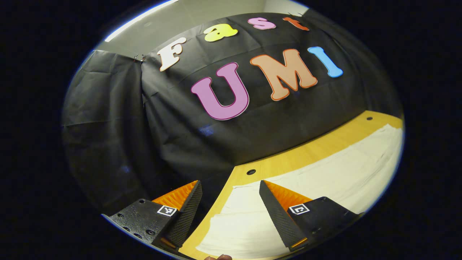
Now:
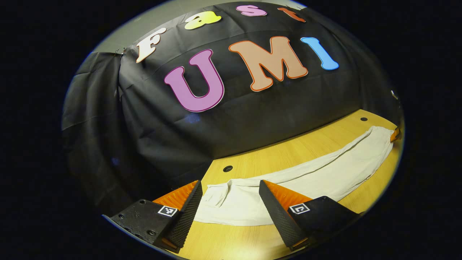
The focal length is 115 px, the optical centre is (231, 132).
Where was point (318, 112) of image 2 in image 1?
[329, 117]
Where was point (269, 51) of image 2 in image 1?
[283, 64]
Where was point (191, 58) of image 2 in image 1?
[218, 70]
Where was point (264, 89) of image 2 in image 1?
[282, 98]
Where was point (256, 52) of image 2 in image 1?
[273, 66]
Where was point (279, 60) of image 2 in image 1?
[293, 72]
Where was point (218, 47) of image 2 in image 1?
[241, 60]
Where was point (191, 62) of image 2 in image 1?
[218, 73]
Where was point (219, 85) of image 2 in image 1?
[245, 95]
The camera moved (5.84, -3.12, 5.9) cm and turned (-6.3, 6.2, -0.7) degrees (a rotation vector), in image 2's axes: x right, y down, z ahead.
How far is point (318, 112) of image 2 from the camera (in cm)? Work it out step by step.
Match in image 1: (329, 117)
Lens distortion: too large to triangulate
Estimated depth ≈ 47.1 cm
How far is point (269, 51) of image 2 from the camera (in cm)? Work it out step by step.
Match in image 1: (283, 64)
Lens distortion: too large to triangulate
Estimated depth ≈ 38.5 cm
